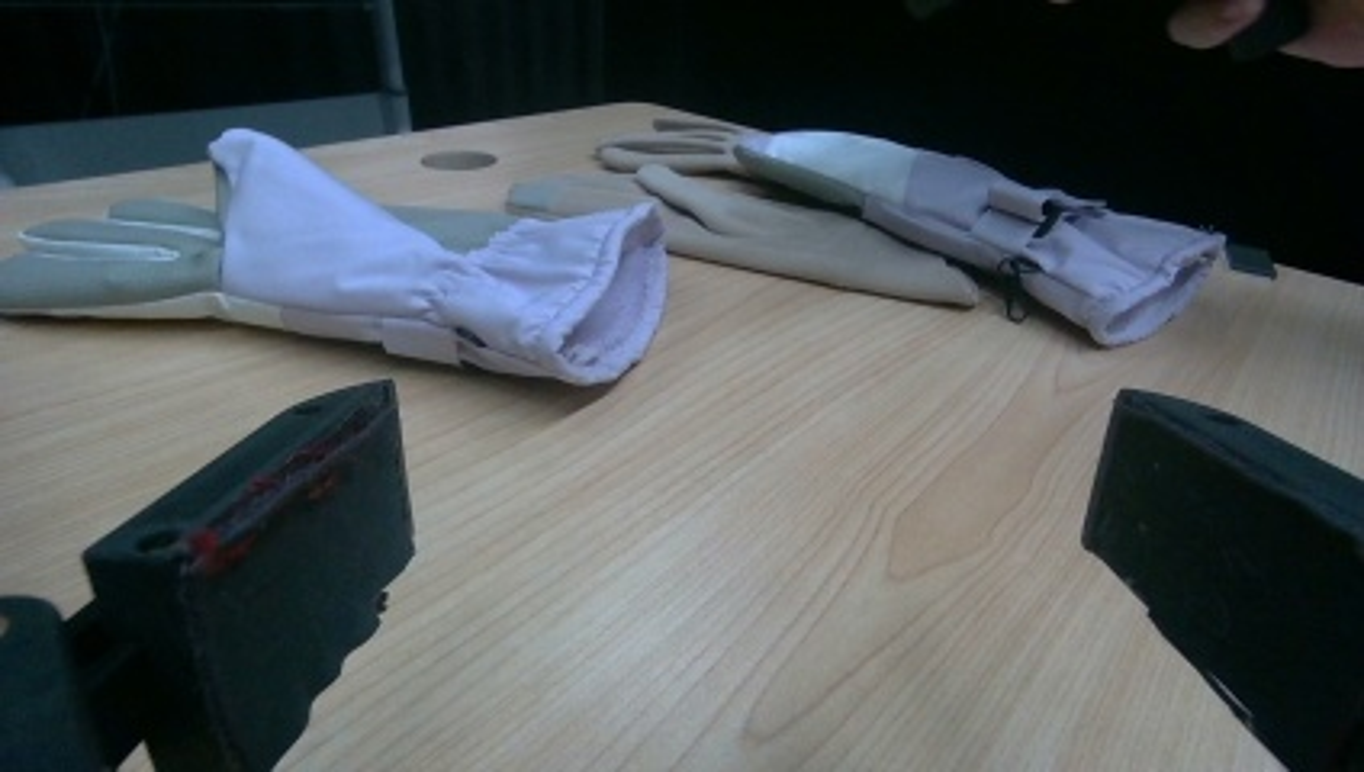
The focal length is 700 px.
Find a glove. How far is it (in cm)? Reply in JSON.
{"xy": [513, 297], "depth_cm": 22.0}
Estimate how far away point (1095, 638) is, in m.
0.163
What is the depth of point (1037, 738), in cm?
14.1
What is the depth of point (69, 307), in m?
0.249
